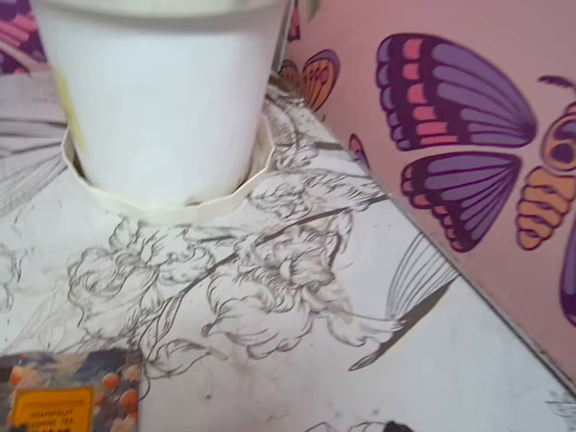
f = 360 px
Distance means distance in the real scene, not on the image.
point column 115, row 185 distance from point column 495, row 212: 274 mm
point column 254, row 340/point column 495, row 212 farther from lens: Point column 495, row 212
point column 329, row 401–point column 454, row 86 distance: 243 mm
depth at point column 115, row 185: 220 mm
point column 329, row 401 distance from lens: 189 mm
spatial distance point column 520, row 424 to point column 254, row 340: 136 mm
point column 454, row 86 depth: 320 mm
